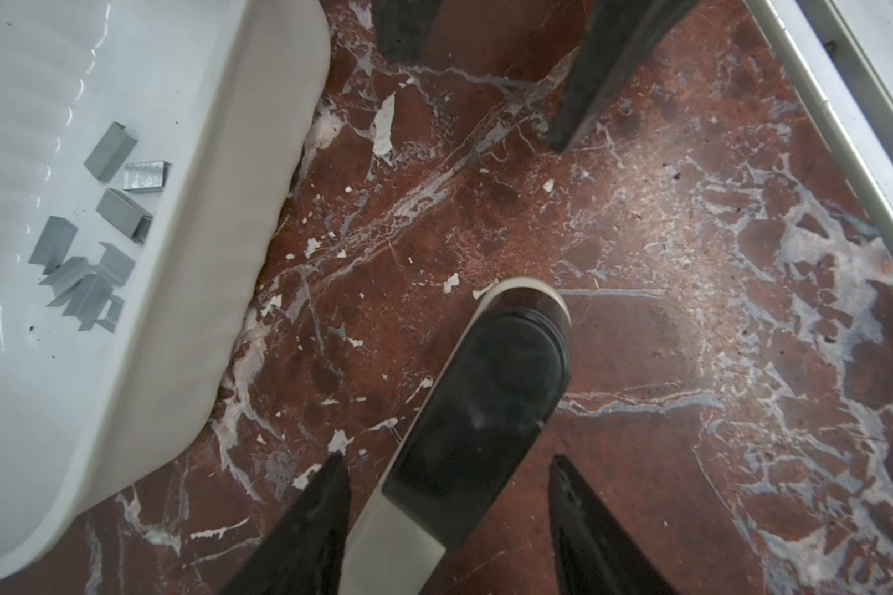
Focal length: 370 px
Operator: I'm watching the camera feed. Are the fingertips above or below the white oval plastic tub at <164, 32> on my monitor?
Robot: below
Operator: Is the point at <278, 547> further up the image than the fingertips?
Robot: no
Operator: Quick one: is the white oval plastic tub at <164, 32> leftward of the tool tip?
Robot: yes
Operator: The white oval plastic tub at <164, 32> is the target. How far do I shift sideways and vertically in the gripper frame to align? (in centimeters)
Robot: left 14.5 centimeters; up 10.1 centimeters
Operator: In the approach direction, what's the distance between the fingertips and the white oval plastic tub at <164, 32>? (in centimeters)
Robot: around 16.3 centimeters
